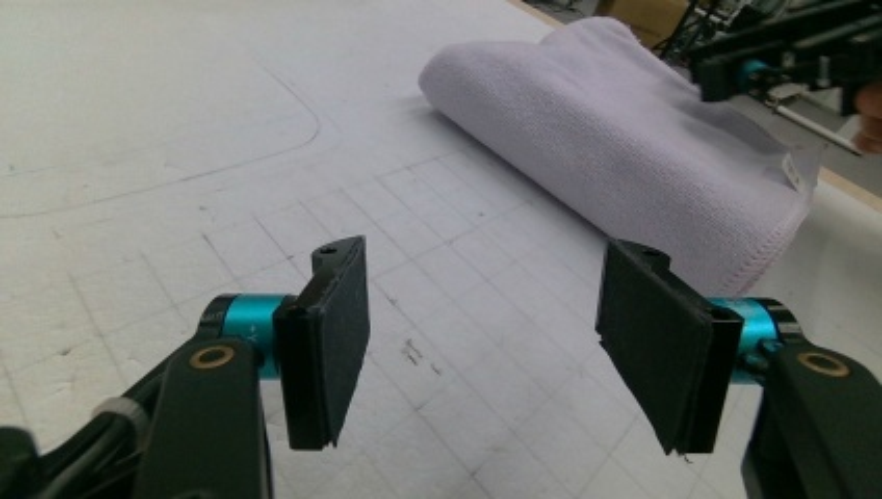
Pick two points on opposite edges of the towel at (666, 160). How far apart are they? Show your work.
Actual span ≈ 17.3 cm
Edges: (473, 42), (791, 237)
Apparent span = sqrt((791 - 473)^2 + (237 - 42)^2) = 373 px
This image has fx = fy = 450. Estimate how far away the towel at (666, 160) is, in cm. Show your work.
Distance = focal length * actual span / apparent span = 450 * 17.3 / 373 = 20.9 cm
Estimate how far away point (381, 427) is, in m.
0.13
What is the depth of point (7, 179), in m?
0.15
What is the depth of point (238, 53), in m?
0.26
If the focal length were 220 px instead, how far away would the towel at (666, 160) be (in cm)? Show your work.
Distance = focal length * actual span / apparent span = 220 * 17.3 / 373 = 10.2 cm
